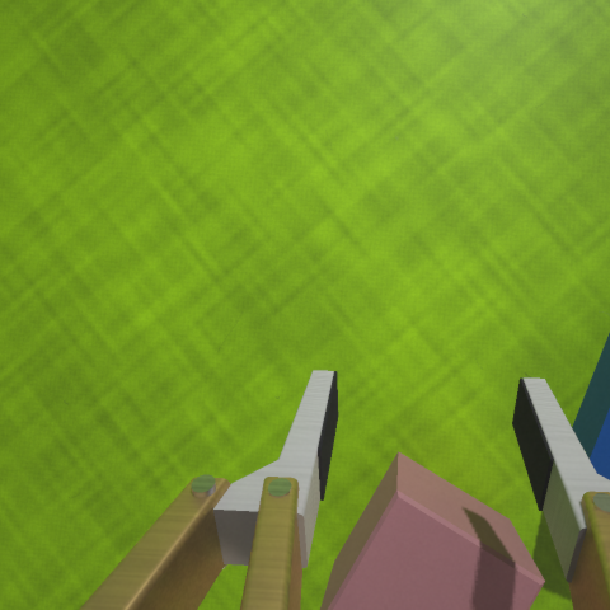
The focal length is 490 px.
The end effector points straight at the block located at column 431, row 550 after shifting 0.003 m to the right and 0.041 m down.
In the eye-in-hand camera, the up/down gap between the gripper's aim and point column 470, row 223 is 0.028 m up.
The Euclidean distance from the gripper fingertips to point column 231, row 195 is 0.120 m.
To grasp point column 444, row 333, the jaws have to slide right.
